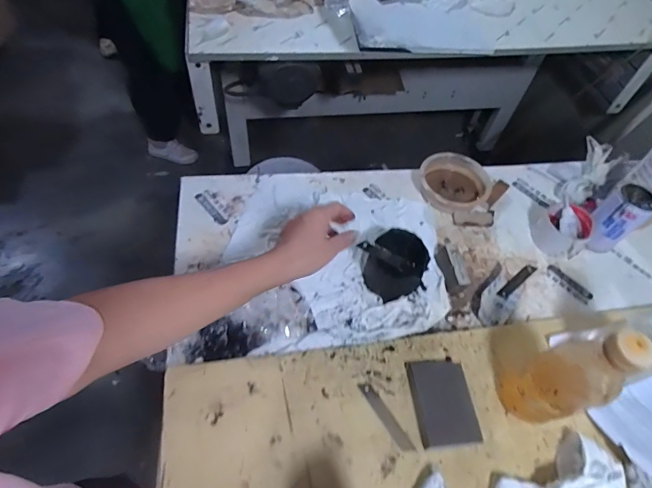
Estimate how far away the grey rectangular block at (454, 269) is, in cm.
65.7
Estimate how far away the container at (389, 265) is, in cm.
62.4
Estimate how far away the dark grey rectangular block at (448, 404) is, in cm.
53.9
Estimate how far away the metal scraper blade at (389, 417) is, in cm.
53.2
